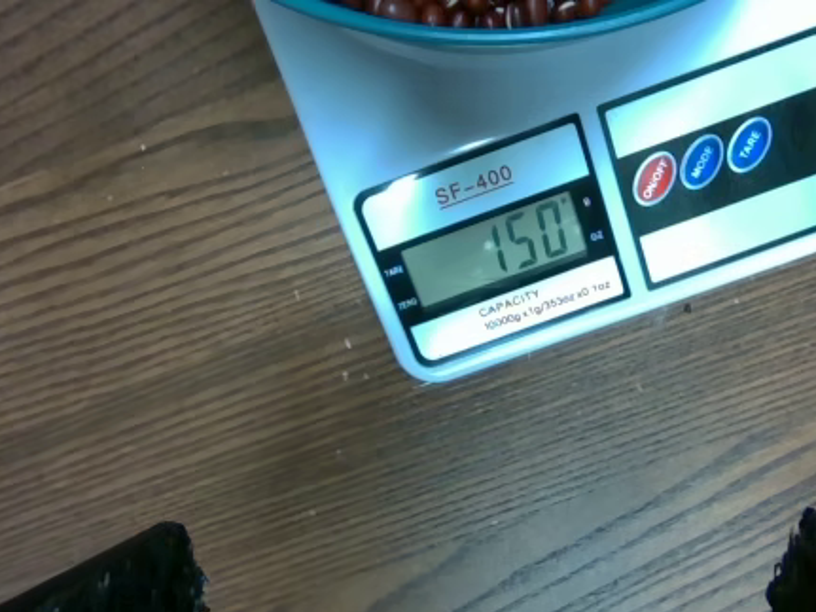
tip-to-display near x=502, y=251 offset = Right: 0 cm / up: 2 cm / forward: 10 cm
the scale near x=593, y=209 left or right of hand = Right
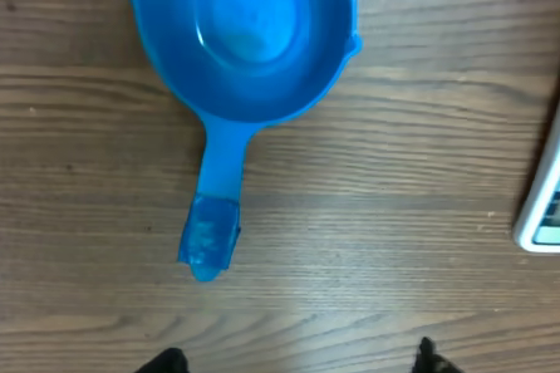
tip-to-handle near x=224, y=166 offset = Left: 4 cm / up: 1 cm / forward: 11 cm
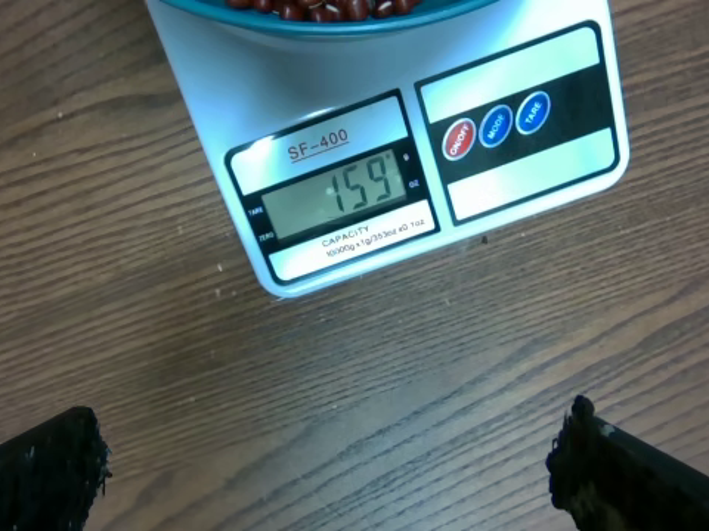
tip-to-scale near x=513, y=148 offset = Right: 7 cm / up: 3 cm / forward: 11 cm
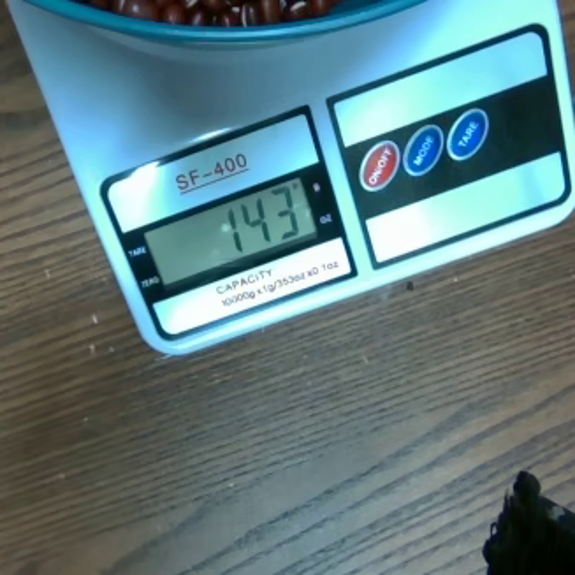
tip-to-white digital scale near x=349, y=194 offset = Right: 4 cm / up: 3 cm / forward: 11 cm
